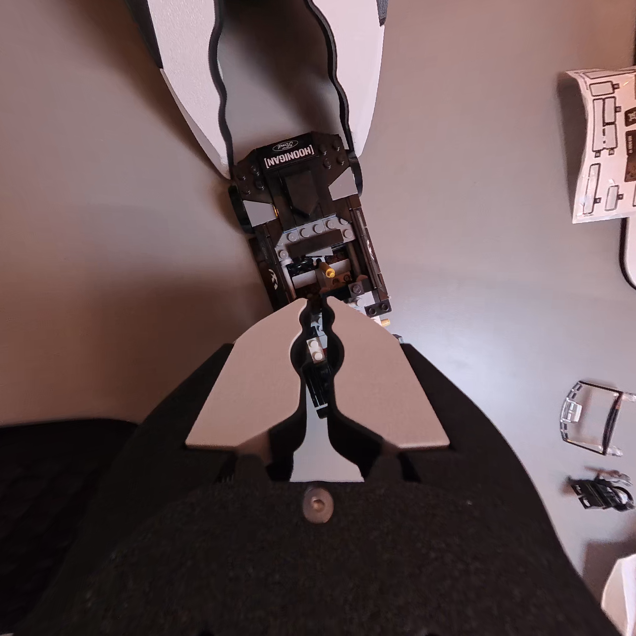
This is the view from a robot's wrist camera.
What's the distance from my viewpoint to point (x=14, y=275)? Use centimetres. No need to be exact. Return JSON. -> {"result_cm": 17}
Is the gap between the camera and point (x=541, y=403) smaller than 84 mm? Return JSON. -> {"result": false}
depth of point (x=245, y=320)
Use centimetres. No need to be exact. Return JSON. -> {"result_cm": 18}
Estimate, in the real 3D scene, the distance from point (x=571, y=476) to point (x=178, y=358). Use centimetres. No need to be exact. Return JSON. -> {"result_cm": 31}
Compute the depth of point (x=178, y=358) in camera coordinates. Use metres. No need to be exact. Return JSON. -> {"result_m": 0.18}
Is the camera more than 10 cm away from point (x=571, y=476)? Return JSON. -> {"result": true}
